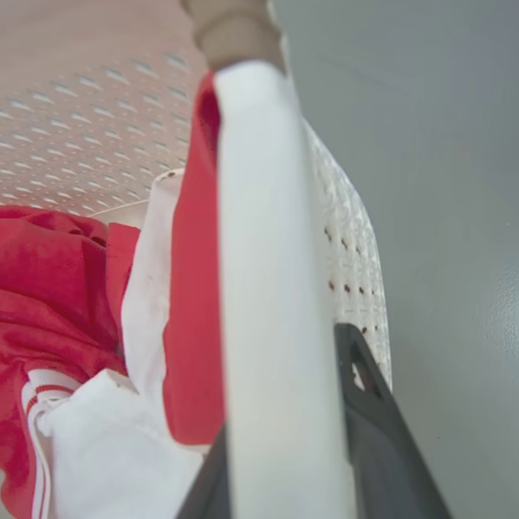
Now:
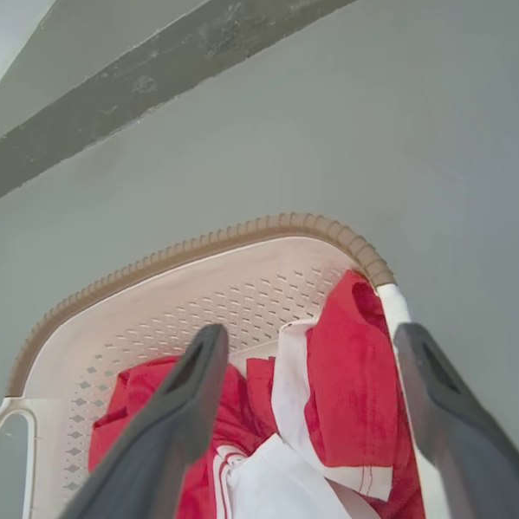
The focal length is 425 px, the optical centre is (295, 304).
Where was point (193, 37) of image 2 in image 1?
out of view
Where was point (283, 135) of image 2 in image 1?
out of view
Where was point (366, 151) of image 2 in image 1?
out of view
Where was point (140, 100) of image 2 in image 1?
out of view
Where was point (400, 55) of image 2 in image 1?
out of view
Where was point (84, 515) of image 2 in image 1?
on the gripper
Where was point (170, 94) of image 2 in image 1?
out of view
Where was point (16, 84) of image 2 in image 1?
out of view
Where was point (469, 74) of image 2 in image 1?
out of view
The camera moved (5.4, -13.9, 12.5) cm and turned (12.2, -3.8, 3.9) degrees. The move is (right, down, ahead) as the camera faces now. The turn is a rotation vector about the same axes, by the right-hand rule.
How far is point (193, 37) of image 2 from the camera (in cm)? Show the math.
In image 1: out of view, so can't triangulate
Depth ≈ 45.8 cm
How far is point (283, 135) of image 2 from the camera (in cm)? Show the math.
In image 1: out of view, so can't triangulate
Depth ≈ 42.1 cm
